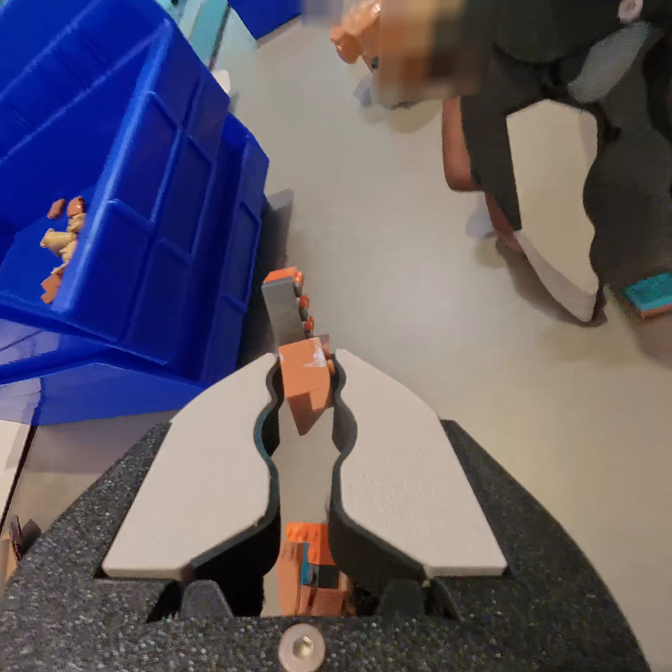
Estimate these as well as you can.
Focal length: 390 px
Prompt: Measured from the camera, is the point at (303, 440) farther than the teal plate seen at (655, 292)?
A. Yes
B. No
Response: A

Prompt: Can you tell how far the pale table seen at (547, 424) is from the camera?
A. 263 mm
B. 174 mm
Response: B

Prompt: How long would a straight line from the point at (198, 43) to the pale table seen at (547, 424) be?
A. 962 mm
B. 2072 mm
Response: A

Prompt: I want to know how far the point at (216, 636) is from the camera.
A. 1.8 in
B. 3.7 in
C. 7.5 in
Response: A

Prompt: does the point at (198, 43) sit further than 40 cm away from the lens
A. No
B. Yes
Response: B

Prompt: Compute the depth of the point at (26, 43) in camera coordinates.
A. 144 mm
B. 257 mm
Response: B

